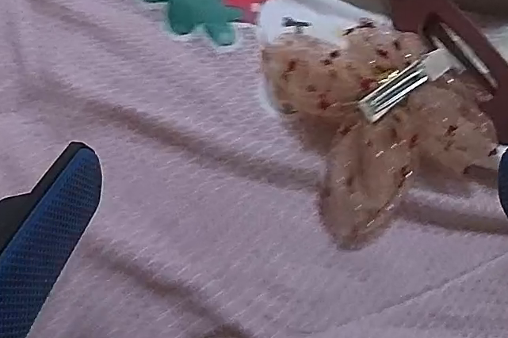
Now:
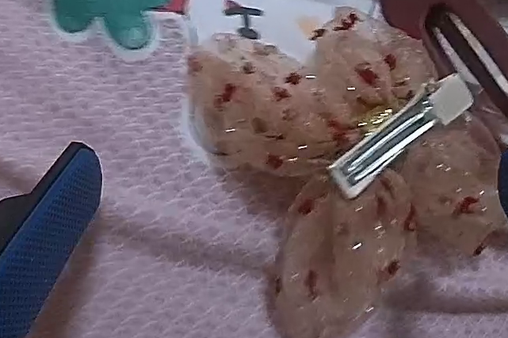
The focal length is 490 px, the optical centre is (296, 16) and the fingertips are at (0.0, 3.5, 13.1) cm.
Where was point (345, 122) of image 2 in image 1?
[368, 78]
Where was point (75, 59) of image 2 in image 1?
[184, 51]
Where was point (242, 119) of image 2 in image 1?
[301, 84]
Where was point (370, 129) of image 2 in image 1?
[383, 81]
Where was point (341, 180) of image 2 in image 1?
[366, 110]
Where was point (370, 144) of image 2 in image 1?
[384, 90]
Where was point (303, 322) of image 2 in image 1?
[345, 222]
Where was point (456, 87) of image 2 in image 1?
[440, 56]
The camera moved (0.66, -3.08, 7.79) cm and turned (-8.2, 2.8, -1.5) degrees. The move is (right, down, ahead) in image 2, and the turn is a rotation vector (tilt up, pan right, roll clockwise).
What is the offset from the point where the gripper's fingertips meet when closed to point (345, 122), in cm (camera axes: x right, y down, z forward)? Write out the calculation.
In image 1: (368, 78)
Lens distortion: small
Without the rotation = (368, 78) rotated by (8.2, -2.8, 1.5) degrees = (342, 9)
Shift in y = 9 − 122 = -113 px
Pixels from centre = 9 − 16 = -7 px
Depth = (focal length × move down − pixels from centre × move ahead) / shift = (490 × (-3.08) − (-7) × 7.79) / (-113) = (-1509.2 − (-54.53)) / (-113) = -1454.67 / (-113) = 12.9 cm
Right of the camera = (x − centre x) × depth / focal length = (345 − 296) × 12.9 / 490 = 1.3 cm
Down from the camera = (y − centre y) × depth / focal length = (122 − 16) × 12.9 / 490 = 2.8 cm
From the fingertips = (right, down, depth) − fingertips = (1.3, 2.8, 12.9) − (0.0, 3.5, 13.1) = (1.3, -0.7, -0.2) cm
Between the fingers? yes
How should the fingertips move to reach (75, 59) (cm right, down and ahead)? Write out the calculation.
In image 1: (184, 51)
Lens distortion: too large to triangulate
Depth ≈ 14.4 cm
Right of the camera ≈ -7.0 cm
Down from the camera ≈ 1.4 cm
From the fingertips = (right, down, depth) − fingertips = (-7.0, 1.4, 14.4) − (0.0, 3.5, 13.1) = (-7.0, -2.1, 1.3) cm
Between the fingers? no
